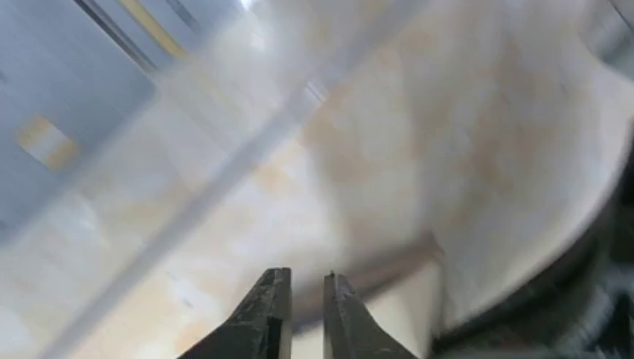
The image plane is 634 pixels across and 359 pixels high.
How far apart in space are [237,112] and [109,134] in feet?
0.12

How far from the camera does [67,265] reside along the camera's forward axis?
0.17 meters

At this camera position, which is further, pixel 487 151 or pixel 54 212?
pixel 487 151

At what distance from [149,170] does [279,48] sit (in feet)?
0.16

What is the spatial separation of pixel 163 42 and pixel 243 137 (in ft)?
0.12

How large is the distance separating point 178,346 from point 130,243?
0.137 feet

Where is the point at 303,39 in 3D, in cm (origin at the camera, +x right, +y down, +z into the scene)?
(-0.4, -3.8, 17.6)

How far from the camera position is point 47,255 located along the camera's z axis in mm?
165

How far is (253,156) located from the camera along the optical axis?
182 millimetres

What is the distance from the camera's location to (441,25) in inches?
7.67

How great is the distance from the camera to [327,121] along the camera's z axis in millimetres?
190

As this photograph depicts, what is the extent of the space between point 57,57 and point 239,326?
0.274 ft

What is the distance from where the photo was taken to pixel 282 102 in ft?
0.59

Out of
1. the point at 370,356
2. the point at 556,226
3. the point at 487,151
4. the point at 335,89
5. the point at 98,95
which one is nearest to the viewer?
the point at 370,356

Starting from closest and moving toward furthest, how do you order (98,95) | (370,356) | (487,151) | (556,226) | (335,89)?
(370,356) < (98,95) < (335,89) < (487,151) < (556,226)

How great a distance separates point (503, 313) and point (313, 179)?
0.08 meters

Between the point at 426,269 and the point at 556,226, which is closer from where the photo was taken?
the point at 426,269

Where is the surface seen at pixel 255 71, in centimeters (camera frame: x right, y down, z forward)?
(-1.7, -2.9, 17.2)

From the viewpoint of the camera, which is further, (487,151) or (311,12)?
(487,151)

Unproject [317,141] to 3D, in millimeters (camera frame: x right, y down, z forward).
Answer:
(0, -11, 190)

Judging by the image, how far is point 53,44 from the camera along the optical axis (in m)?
0.15

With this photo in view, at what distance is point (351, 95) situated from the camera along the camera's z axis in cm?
18.9

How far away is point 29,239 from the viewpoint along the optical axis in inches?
6.33
